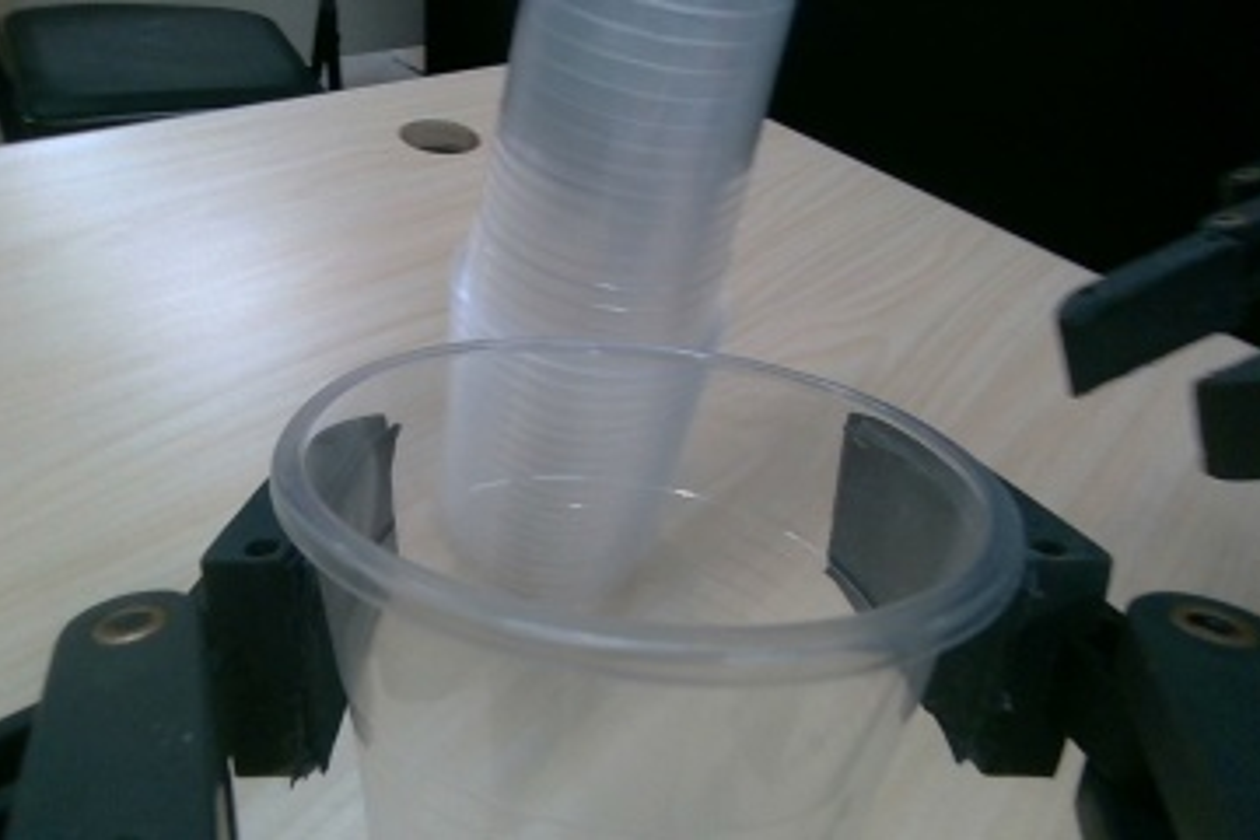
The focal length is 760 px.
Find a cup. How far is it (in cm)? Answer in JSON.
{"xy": [677, 705], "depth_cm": 5.9}
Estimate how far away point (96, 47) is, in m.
1.039
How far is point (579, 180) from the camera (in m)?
0.152
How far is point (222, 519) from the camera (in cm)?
23.6
